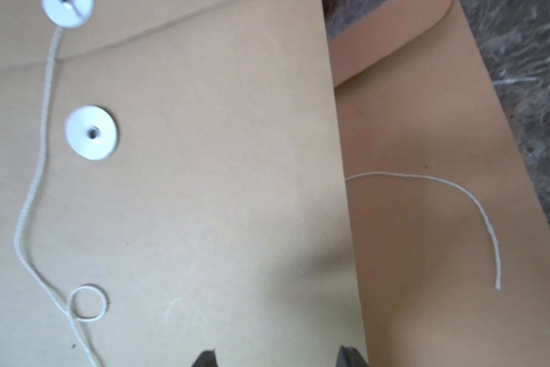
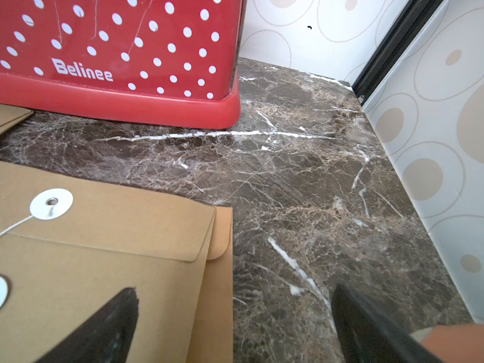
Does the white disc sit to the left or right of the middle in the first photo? Left
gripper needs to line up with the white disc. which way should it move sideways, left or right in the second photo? Left
